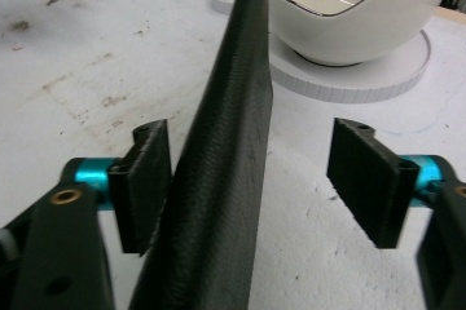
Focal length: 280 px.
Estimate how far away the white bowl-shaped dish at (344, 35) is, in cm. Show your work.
Physical span ≈ 10.7 cm
Opposite edges: (275, 32), (417, 32)
Span in pixels = 417 − 275 = 142 px
Distance = focal length × physical span ÷ span in pixels = 280 × 10.7 ÷ 142 = 21.1 cm
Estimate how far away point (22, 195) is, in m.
0.20
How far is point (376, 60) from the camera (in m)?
0.25
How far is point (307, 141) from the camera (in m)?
0.21
